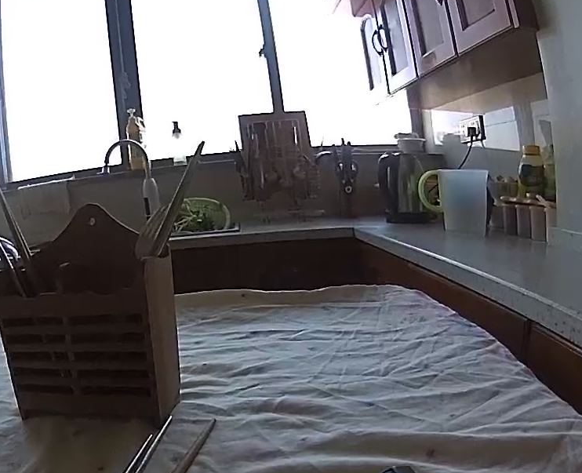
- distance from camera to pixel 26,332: 0.36 metres
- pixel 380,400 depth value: 0.40 metres
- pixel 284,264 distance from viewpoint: 1.45 metres
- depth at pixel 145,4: 2.06 metres
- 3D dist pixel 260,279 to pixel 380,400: 1.07 metres
